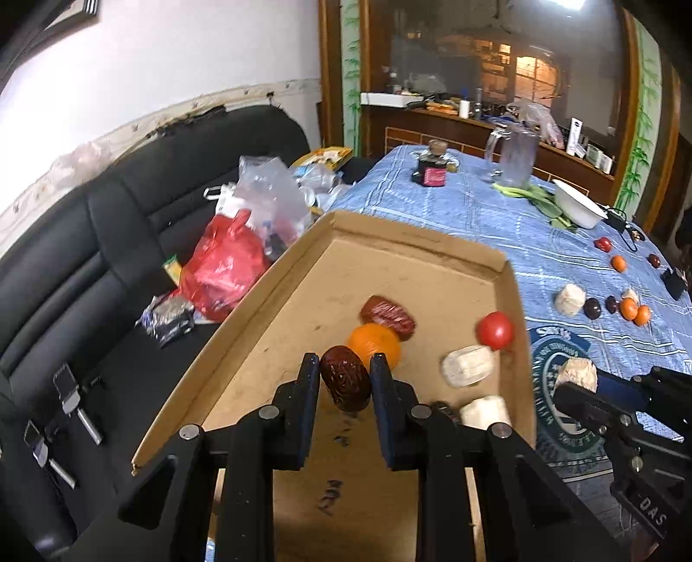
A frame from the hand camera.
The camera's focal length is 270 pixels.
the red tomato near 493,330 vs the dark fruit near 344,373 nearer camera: The dark fruit.
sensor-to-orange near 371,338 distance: 165 millimetres.
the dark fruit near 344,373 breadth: 19 millimetres.
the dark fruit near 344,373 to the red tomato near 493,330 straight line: 141 millimetres.
